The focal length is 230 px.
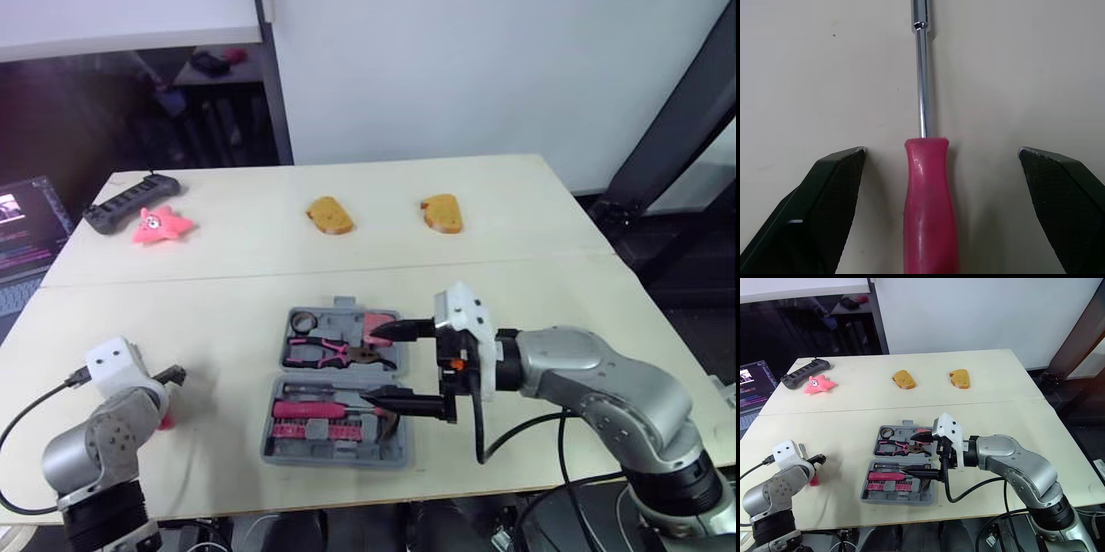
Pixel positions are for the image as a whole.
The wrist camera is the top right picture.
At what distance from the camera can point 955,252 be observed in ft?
0.274

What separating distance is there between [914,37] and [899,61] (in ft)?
0.052

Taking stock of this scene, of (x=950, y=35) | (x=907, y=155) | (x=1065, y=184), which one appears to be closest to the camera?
(x=1065, y=184)

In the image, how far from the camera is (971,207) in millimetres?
98

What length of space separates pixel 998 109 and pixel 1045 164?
3.6cm

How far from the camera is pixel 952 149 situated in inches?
4.08

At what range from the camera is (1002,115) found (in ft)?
0.346

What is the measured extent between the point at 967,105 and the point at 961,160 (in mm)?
27

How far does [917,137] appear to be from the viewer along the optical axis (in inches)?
3.75

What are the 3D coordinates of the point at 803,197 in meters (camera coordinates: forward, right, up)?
(0.060, -0.032, -0.016)

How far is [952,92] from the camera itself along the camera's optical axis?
109mm

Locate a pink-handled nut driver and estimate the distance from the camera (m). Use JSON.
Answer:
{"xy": [931, 212], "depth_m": 0.085}

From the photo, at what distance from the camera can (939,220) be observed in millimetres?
84

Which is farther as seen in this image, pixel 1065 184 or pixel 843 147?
pixel 843 147

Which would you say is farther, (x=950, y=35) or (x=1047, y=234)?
(x=950, y=35)

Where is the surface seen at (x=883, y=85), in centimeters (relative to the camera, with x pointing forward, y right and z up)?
(10.9, -2.0, 2.5)

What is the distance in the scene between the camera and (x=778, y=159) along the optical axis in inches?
4.01

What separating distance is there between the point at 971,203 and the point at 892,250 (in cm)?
3.9
